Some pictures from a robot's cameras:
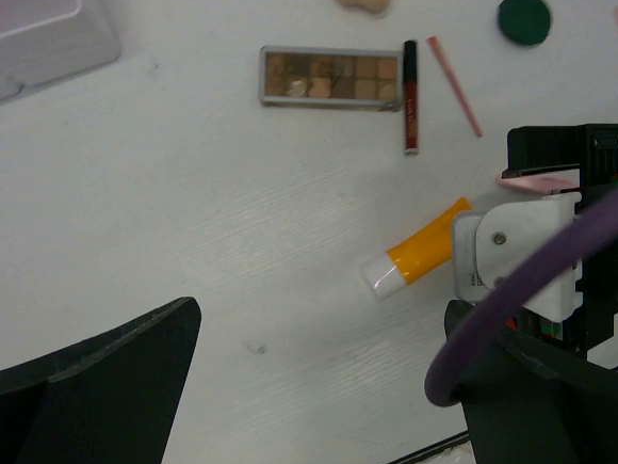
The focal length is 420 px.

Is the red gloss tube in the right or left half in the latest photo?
right
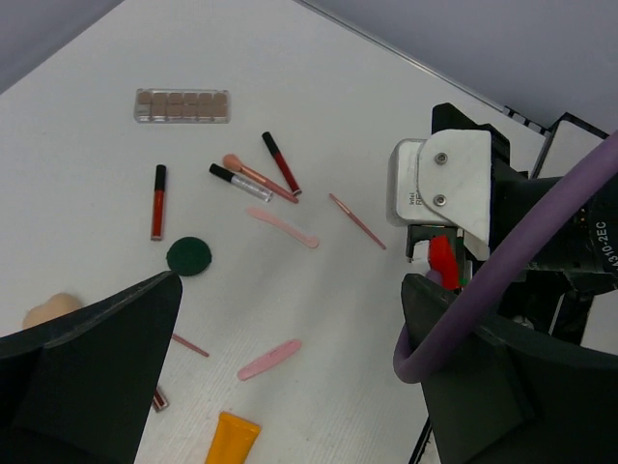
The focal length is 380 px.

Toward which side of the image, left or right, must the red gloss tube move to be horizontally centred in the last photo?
right
